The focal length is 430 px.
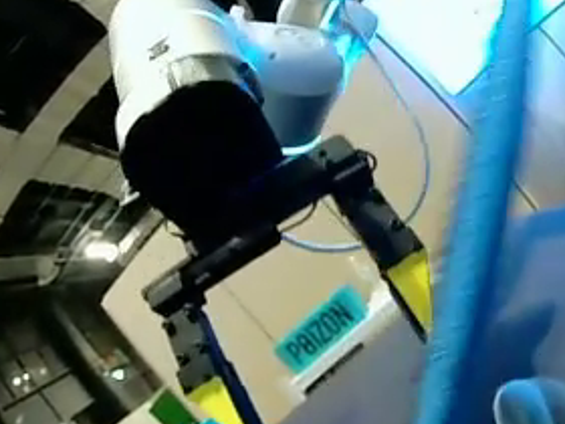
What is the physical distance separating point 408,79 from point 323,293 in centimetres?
123.6

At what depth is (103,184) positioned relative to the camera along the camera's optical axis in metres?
7.611

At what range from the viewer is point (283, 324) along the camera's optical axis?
94.13 inches

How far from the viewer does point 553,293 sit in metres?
0.391

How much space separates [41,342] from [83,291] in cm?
146.3

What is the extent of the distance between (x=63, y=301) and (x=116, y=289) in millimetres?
6546

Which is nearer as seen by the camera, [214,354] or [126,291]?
[214,354]

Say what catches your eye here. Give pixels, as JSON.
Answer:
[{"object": "insole", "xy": [463, 269]}]

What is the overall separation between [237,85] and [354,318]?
1608mm

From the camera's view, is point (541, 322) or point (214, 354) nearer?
point (214, 354)

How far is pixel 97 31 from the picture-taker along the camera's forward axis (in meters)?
5.253

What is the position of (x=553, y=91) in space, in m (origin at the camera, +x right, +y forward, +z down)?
(1.416, 1.938, -0.736)

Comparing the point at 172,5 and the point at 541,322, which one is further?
the point at 541,322

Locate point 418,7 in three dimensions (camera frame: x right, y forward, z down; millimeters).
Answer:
(561, 1743, -972)

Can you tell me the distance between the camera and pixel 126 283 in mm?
2670

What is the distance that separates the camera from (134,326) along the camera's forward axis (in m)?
2.643

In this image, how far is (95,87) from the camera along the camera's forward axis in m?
5.646

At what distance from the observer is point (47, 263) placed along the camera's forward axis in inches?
299.18
